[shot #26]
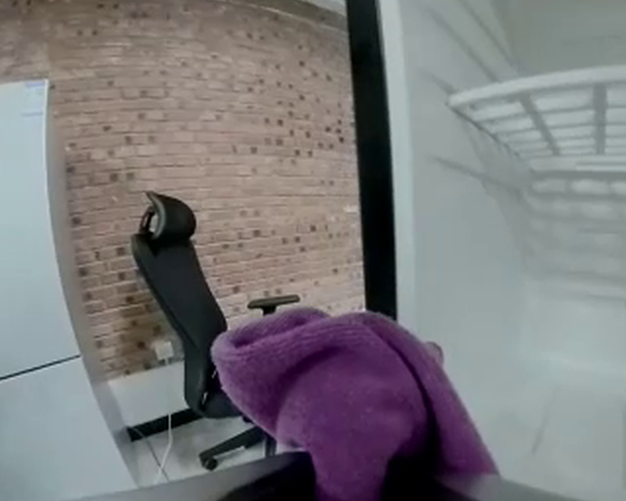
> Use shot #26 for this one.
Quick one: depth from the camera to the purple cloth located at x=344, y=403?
~0.08 metres
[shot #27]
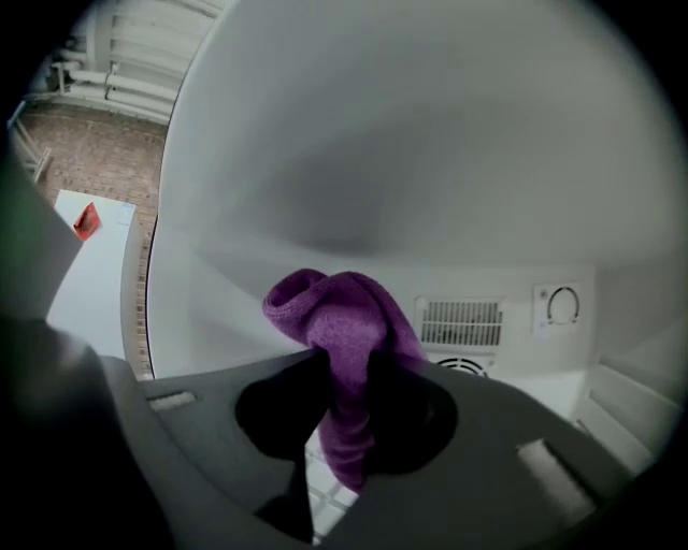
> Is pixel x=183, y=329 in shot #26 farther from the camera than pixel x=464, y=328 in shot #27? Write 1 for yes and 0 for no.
1
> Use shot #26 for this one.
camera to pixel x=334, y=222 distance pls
~1.88 metres
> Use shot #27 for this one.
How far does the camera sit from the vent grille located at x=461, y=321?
~0.14 metres
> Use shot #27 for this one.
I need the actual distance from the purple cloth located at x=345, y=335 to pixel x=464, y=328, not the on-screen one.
~0.13 metres
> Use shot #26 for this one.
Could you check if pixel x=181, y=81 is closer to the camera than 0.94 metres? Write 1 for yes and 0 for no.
0
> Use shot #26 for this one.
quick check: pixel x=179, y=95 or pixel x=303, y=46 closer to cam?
pixel x=179, y=95
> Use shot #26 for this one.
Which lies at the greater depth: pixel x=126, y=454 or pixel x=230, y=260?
pixel x=230, y=260
